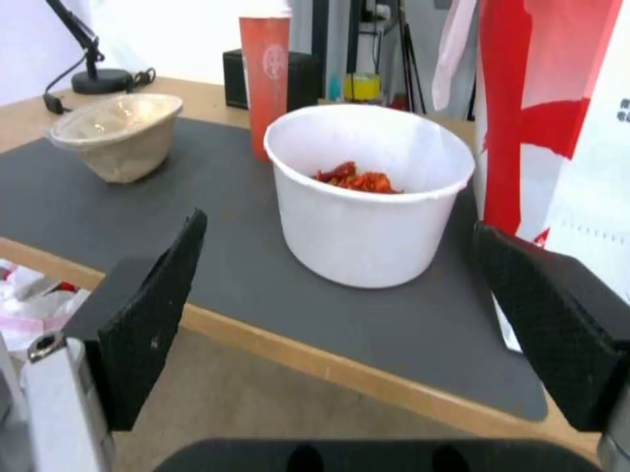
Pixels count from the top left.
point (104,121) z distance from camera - 20.3 inches
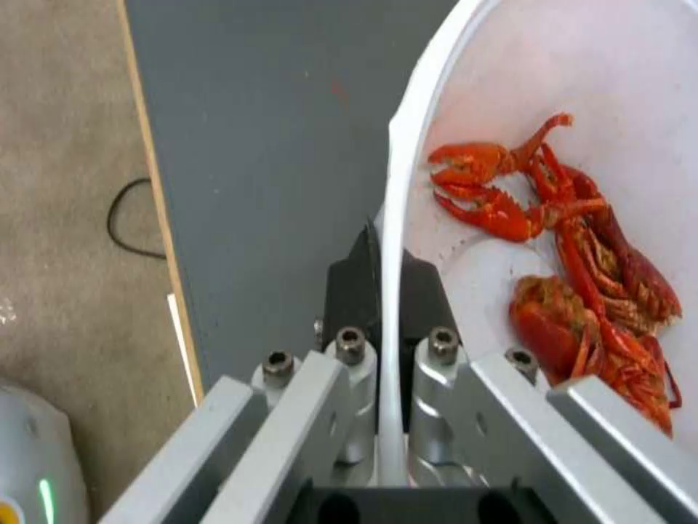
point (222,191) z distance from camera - 8.5 inches
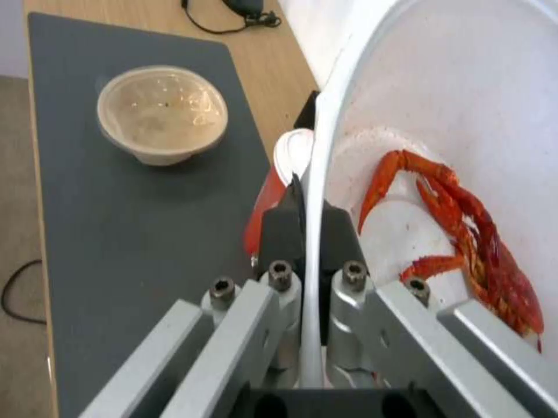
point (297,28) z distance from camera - 35.6 inches
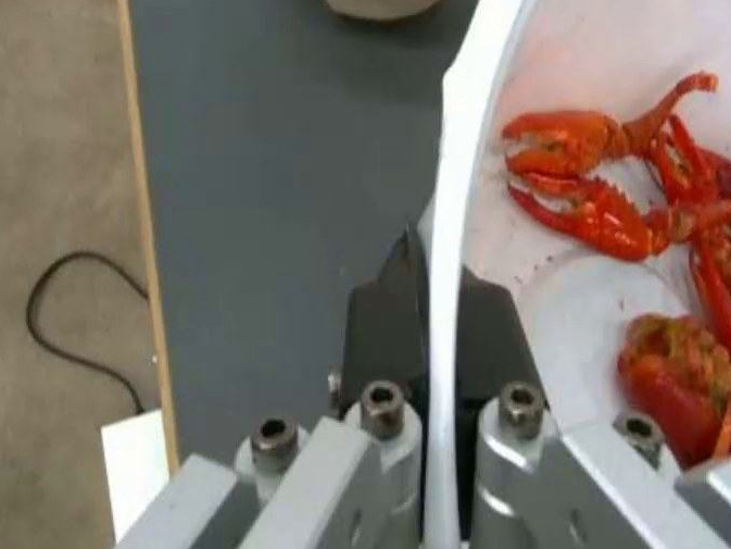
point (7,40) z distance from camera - 47.2 inches
